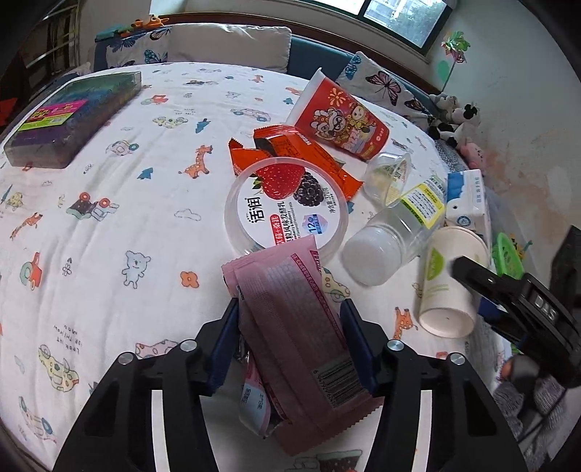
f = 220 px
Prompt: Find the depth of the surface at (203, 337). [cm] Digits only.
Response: 8.2

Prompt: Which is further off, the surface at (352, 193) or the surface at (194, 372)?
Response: surface at (352, 193)

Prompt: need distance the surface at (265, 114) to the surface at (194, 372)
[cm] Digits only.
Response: 30.0

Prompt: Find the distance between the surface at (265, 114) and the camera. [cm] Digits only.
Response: 26.5

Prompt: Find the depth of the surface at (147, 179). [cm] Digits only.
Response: 16.7

